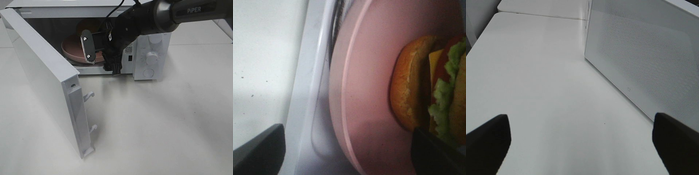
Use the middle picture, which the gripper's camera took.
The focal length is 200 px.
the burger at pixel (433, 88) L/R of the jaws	right
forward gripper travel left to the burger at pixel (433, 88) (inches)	2.5
